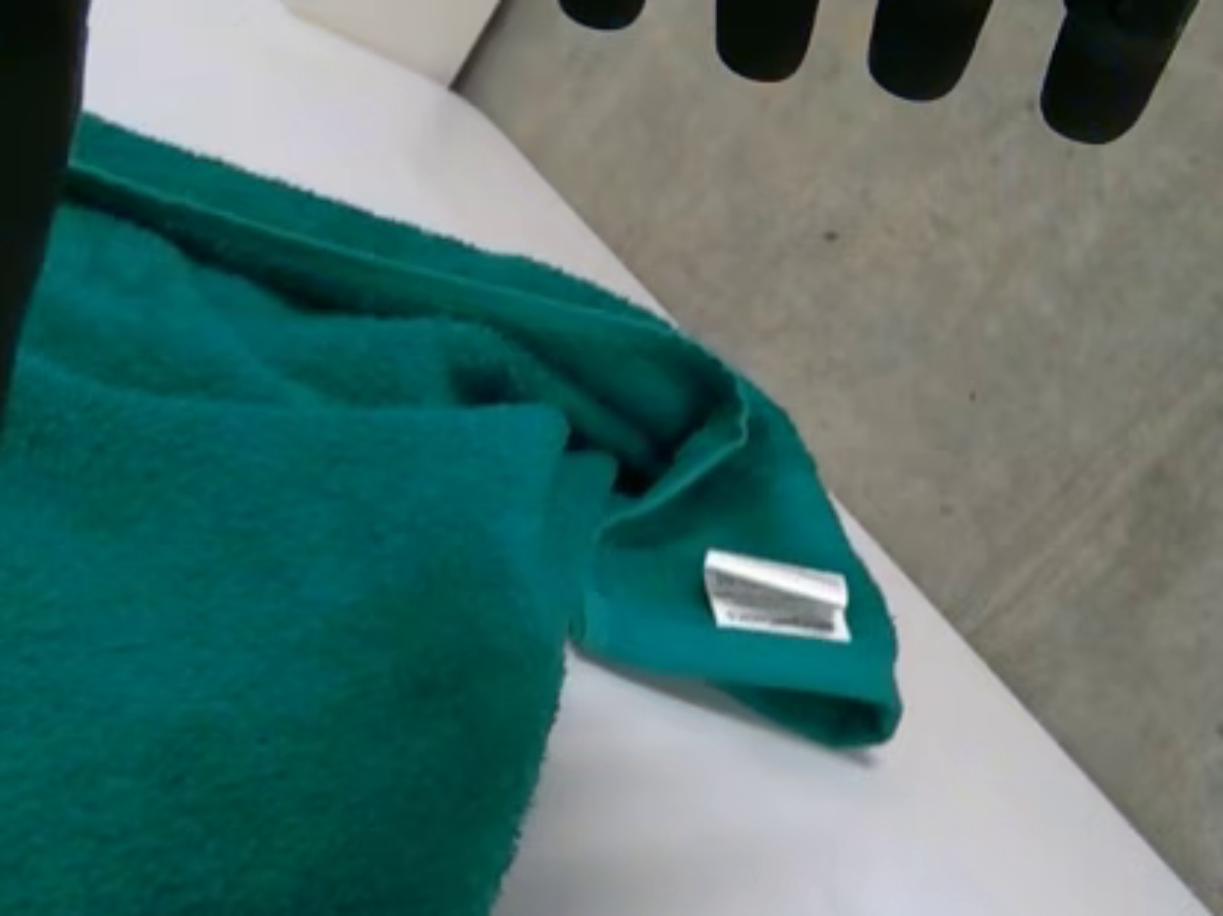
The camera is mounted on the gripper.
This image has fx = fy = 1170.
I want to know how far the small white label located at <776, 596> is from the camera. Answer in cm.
36.2
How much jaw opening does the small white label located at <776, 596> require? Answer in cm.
2.2
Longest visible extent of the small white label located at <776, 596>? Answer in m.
0.044
